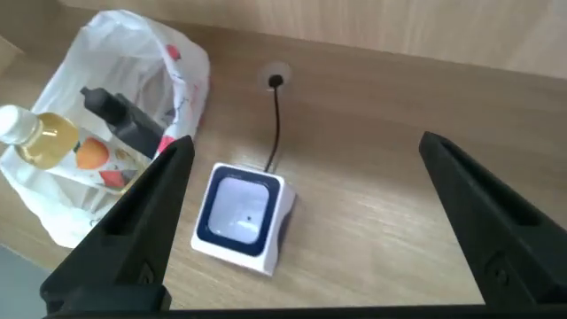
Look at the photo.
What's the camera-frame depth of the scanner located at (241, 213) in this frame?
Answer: It's about 0.335 metres away.
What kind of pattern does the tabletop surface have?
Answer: Wood grain
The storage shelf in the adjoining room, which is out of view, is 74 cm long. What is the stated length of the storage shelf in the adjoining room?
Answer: The storage shelf is stated to be 74 cm long.
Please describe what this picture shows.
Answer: The picture shows a black two-fingered gripper above a wooden surface that holds a white plastic bag containing bottles and a boxy white device with a dark-framed square window and a black cable.
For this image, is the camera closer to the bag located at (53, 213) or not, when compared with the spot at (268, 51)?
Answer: yes
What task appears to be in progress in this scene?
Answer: A gripper appears to be positioned to handle or scan grocery items at a checkout-style counter.
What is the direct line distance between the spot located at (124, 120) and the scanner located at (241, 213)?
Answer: They're about 0.202 metres apart.
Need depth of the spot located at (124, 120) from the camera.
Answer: The camera is 0.379 metres from the spot located at (124, 120).
